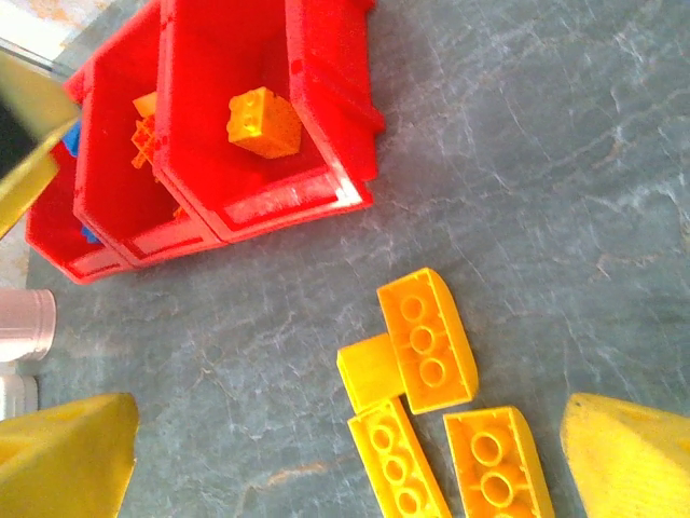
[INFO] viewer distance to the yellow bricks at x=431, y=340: 0.208 m
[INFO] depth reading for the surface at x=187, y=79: 0.277 m
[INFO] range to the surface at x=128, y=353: 0.411 m
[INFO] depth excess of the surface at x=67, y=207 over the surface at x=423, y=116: 0.179 m
